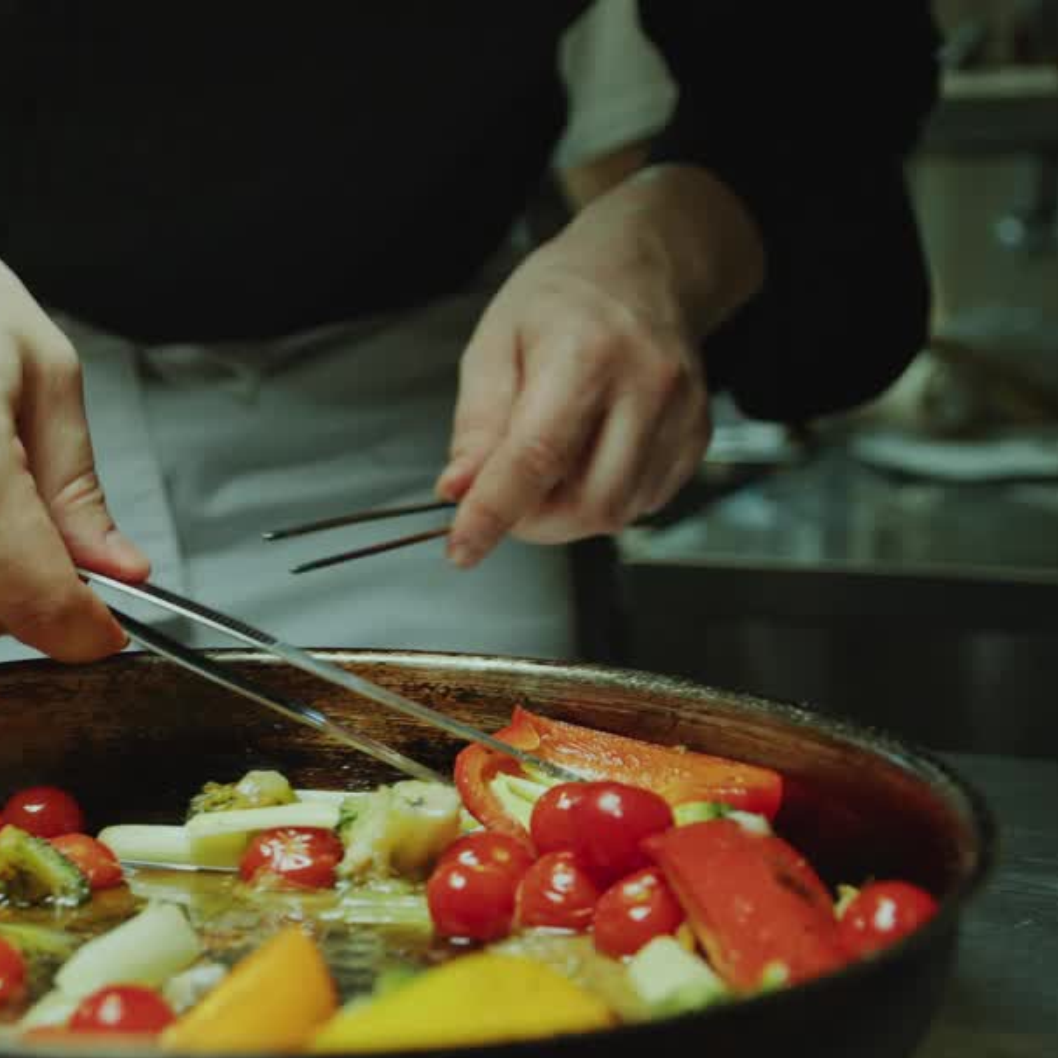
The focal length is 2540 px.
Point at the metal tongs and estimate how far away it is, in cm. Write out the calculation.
Pixel: (306, 666)
Opposite edges: (82, 575), (570, 777)
Span in pixels = sqrt((570 - 82)^2 + (777 - 575)^2) = 528 px
Real span: about 12.4 cm
Depth = focal length * real span / span in pixels = 2540 * 12.4 / 528 = 59.7 cm
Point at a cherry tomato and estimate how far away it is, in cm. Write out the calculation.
Pixel: (599, 826)
Opposite edges: (533, 821), (669, 828)
Span in pixels = sqrt((669 - 533)^2 + (828 - 821)^2) = 136 px
Real span: about 2.9 cm
Depth = focal length * real span / span in pixels = 2540 * 2.9 / 136 = 54.2 cm
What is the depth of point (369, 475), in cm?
86.8
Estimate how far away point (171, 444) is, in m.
0.860
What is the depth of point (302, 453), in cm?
86.4
